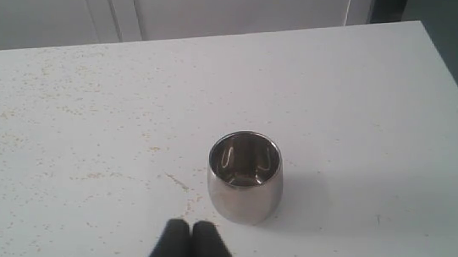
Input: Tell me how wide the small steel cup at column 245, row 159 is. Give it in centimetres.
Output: Approximately 7.2 cm
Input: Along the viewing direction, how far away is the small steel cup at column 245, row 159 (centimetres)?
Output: Approximately 45.2 cm
